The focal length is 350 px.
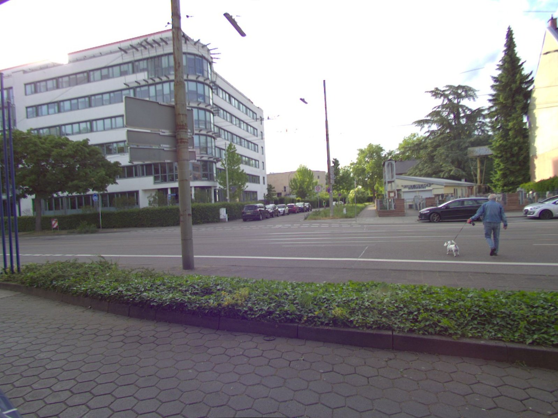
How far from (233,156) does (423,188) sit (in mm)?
23061

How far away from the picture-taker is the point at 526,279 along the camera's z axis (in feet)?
22.6

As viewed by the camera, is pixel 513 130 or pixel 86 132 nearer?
pixel 513 130

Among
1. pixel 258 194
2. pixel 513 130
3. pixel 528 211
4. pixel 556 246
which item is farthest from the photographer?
pixel 258 194

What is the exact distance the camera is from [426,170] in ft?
240

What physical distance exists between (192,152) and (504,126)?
41962 millimetres

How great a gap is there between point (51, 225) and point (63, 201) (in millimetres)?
10787

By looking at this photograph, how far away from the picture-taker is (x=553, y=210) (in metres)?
22.1

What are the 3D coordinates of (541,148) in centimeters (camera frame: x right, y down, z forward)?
(2601, -587, 3631)

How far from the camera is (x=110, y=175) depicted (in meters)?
32.0

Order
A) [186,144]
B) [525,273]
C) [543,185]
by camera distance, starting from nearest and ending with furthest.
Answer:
[525,273] → [186,144] → [543,185]

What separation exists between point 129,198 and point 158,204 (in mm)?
13916

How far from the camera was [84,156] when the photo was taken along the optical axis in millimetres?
29859

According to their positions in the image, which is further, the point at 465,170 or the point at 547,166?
the point at 465,170

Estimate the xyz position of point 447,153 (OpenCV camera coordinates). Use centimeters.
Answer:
(3255, -1059, 6980)

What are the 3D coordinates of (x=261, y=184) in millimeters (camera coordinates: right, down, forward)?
(-3778, -4944, 71205)

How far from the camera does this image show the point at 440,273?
25.2ft

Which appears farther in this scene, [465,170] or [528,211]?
[465,170]

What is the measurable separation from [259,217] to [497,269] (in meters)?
26.2

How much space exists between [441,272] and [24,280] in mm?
8839

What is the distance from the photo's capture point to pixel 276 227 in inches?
1017

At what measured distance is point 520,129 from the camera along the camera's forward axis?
39.6 metres

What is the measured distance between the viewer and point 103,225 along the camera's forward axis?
3357 centimetres
